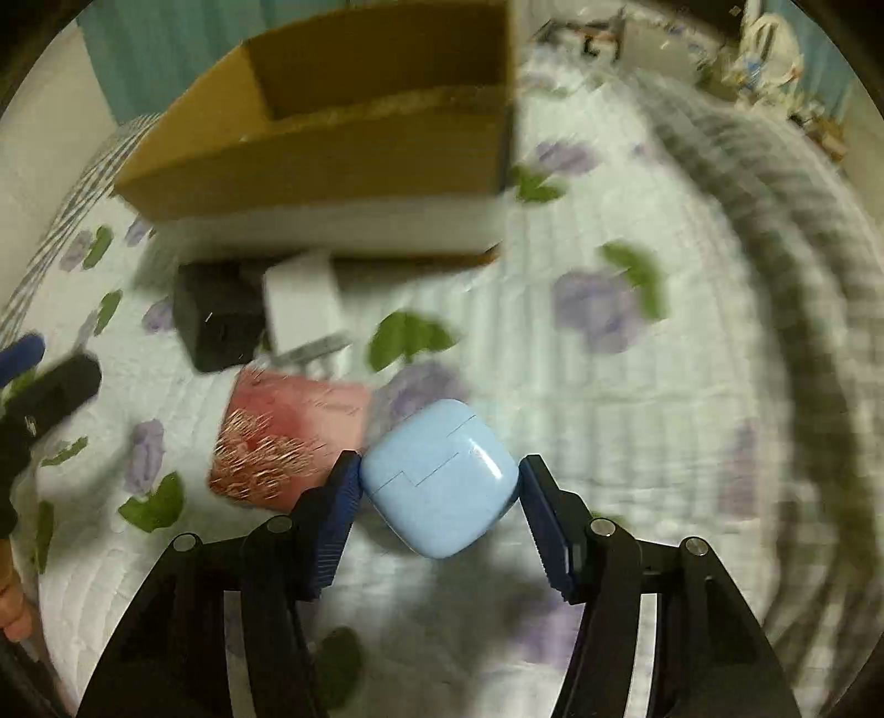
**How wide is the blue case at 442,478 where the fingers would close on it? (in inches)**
1.7 in or so.

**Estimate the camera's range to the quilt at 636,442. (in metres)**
It's 0.122 m away.

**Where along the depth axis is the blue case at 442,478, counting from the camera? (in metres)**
Roughly 0.099 m.

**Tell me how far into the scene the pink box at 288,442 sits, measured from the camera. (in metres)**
0.141 m, roughly.

